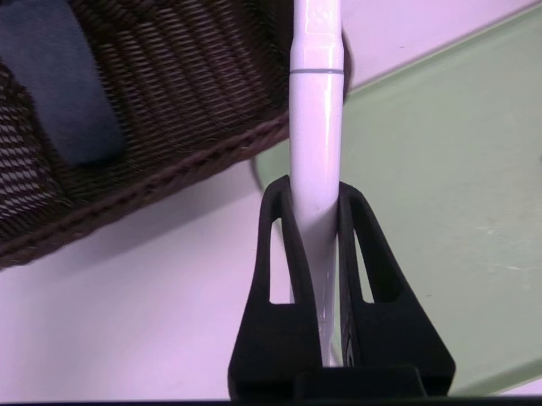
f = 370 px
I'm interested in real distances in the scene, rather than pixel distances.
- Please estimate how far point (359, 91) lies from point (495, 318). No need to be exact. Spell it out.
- two hundred nineteen millimetres
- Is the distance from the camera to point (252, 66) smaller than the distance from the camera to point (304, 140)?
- no
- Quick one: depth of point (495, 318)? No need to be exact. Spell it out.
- two hundred eighty-five millimetres
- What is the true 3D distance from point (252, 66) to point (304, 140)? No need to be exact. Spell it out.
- two hundred nineteen millimetres
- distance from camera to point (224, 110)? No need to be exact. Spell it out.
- three hundred twenty millimetres
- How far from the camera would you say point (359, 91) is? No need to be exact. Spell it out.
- three hundred eight millimetres
